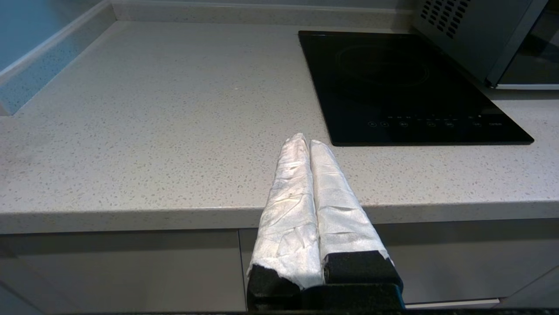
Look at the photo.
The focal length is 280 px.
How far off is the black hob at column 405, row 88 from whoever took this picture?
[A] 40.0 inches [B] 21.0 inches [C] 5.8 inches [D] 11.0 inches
[B] 21.0 inches
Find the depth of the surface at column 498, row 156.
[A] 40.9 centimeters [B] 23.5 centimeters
[A] 40.9 centimeters
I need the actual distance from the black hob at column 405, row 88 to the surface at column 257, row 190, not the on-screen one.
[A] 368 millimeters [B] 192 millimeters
[A] 368 millimeters
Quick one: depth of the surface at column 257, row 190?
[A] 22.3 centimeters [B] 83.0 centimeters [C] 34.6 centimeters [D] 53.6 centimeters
[C] 34.6 centimeters
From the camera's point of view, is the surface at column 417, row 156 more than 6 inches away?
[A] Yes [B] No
[A] Yes
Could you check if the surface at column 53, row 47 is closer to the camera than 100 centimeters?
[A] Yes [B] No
[A] Yes
